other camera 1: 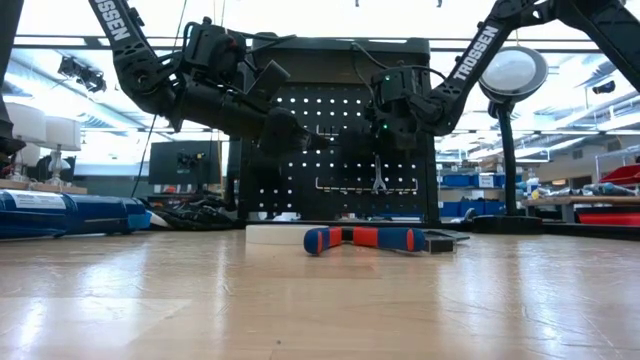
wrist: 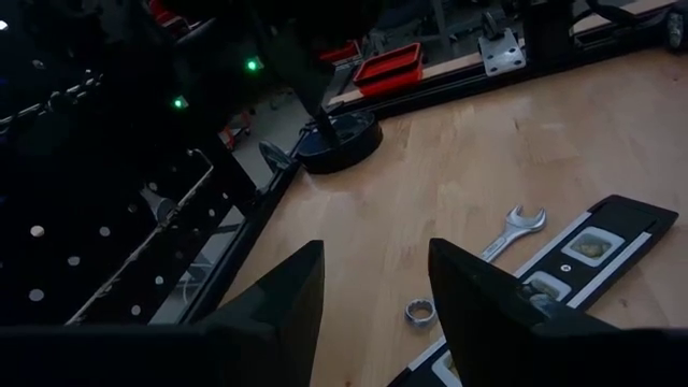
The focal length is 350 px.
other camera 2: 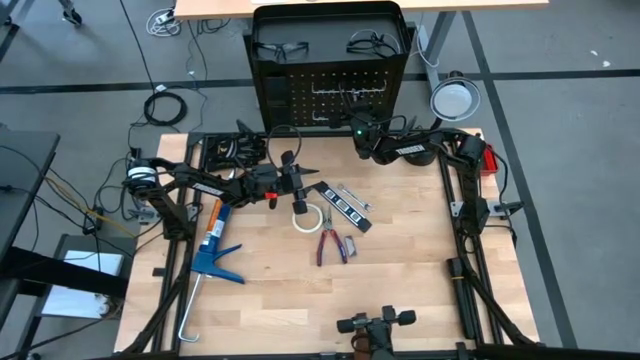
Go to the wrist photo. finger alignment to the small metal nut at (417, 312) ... Right: 0.04 metres, then down: 0.11 metres
